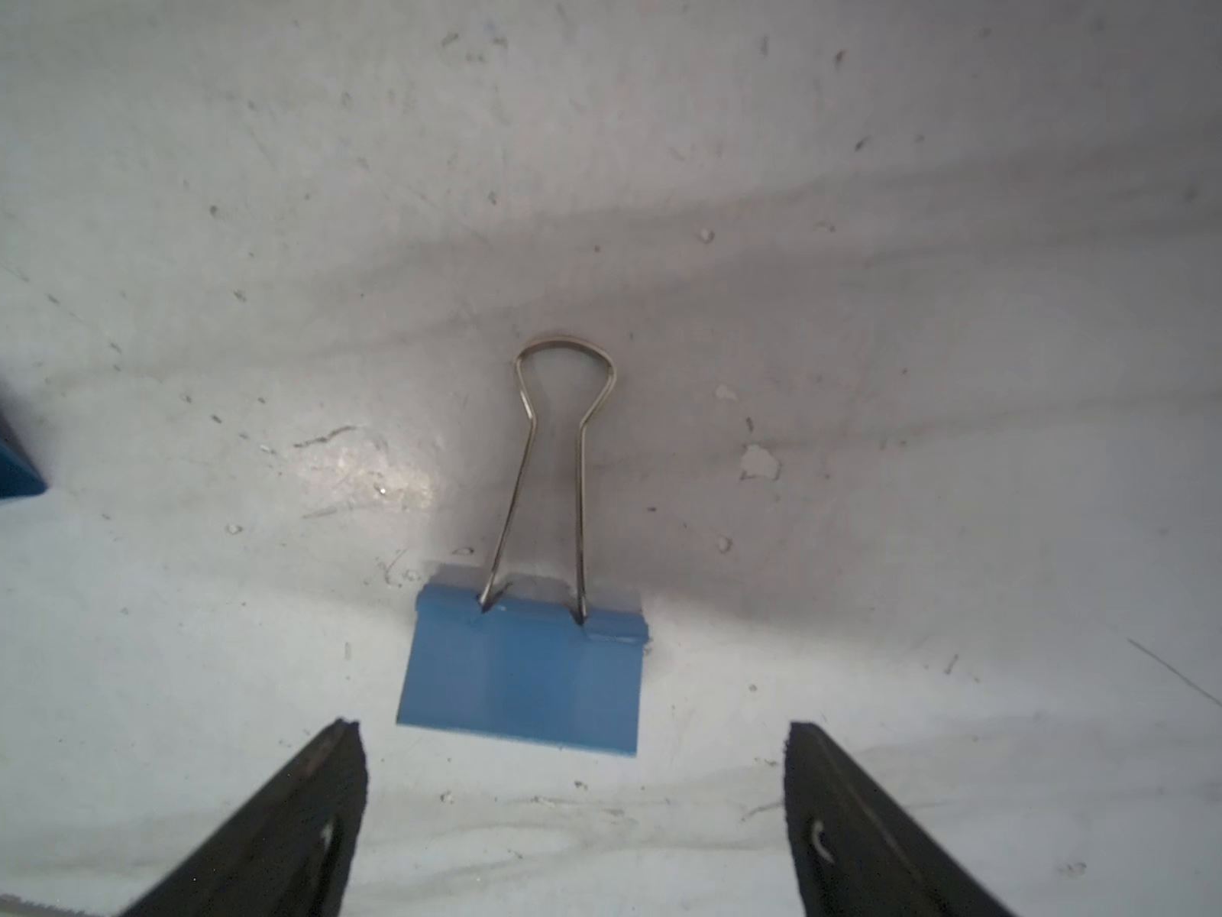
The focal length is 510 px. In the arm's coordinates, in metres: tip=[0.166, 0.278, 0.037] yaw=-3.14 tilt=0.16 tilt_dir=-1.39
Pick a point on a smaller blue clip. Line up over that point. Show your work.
Smaller blue clip: at (522, 675)
Where the gripper would land: (581, 696)
Gap right in the image ≈ -0.012 m
Gap up in the image ≈ 0.003 m
Image right, in the arm's axes = (cos(yaw), sin(yaw)) = (cos(-3.14), sin(-3.14)) = (-1.000, -0.002)
Image up, in the arm's axes = (-sin(yaw), cos(yaw)) = (0.002, -1.000)
Move = gap right × image right + gap up × image up = -0.012 × (-1.000, -0.002) + 0.003 × (0.002, -1.000) = (0.012, -0.003) m
Goal = tip + move = (0.166, 0.278) + (0.012, -0.003) = (0.178, 0.275) m
Distance to move = √(0.012² + (-0.003)²) = 0.012 m
Lined up before moving (within 0.02 m)? 0.012 < 0.02, so yes
